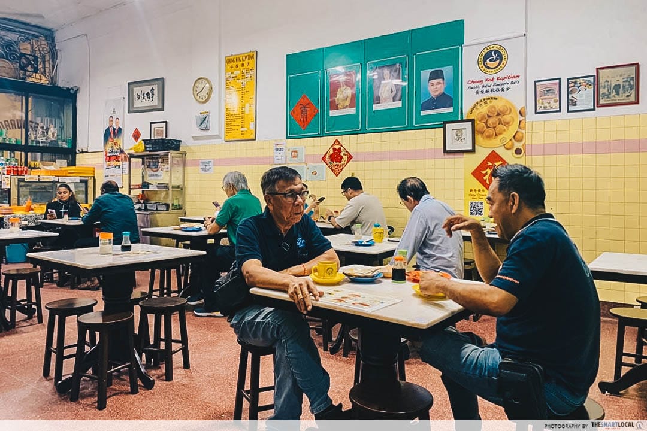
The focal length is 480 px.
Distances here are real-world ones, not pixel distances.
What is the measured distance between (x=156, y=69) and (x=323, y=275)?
8120mm

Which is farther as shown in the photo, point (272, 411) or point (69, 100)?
point (69, 100)

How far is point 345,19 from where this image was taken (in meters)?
6.93

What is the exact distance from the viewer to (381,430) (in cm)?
195

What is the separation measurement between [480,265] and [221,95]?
686 centimetres

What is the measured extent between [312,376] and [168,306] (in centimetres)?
161

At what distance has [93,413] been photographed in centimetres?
286

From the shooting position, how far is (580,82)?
533 centimetres

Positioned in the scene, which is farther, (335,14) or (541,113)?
(335,14)

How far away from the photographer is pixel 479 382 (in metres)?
1.85

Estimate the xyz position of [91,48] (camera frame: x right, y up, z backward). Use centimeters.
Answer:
(-506, 365, -1037)

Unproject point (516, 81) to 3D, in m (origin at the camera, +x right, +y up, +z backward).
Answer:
(2.33, 1.62, -5.72)

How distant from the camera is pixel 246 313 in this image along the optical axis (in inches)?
97.3

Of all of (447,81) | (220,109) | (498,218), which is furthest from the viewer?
(220,109)

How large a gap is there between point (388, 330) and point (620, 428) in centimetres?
187

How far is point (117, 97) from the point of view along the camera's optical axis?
9891 mm

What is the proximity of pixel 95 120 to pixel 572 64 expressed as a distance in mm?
9277

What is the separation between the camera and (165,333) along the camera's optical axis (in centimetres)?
356

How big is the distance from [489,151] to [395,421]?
464 cm

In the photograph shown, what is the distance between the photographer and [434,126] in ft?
20.6

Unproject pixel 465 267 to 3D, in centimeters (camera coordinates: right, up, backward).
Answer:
(166, -61, -555)

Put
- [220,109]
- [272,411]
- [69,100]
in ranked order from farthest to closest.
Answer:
1. [69,100]
2. [220,109]
3. [272,411]

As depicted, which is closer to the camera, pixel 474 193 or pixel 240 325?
pixel 240 325
